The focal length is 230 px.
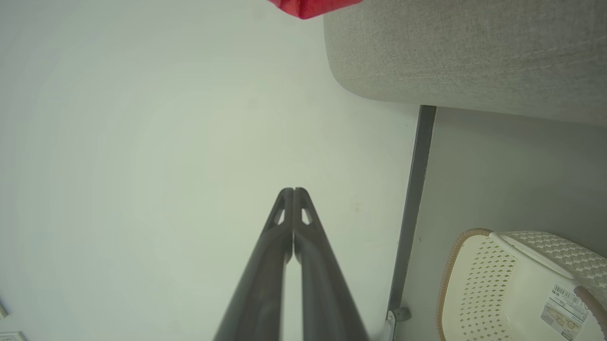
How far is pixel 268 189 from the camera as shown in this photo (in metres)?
0.633

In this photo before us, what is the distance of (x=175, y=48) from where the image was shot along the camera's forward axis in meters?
0.460

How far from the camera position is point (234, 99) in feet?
1.719

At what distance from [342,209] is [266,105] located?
0.362 meters

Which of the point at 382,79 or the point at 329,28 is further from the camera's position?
the point at 329,28

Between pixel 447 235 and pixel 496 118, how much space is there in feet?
1.054

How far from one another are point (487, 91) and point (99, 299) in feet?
3.151

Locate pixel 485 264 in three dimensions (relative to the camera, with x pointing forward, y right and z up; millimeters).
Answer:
(445, 347, -148)

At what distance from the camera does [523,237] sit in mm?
354

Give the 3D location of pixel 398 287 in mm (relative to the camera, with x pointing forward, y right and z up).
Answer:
(884, 348, -377)

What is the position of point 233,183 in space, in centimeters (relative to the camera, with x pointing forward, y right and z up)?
(60.7, -19.0, 1.3)

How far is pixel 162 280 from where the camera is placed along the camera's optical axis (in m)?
0.674

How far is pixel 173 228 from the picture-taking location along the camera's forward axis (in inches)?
24.35

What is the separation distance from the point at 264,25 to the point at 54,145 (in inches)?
20.35

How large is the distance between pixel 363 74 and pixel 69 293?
36.18 inches

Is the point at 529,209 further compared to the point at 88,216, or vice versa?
the point at 88,216

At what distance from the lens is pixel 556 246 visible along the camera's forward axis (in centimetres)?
32.7

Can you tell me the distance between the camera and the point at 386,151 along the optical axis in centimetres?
64.6

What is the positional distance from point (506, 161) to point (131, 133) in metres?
0.789

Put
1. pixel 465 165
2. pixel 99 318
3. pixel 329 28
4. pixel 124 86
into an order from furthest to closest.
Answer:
pixel 99 318 → pixel 465 165 → pixel 124 86 → pixel 329 28

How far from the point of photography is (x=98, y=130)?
488mm

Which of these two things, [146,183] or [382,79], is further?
[146,183]

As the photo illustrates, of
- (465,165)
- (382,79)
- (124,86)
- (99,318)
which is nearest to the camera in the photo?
(382,79)
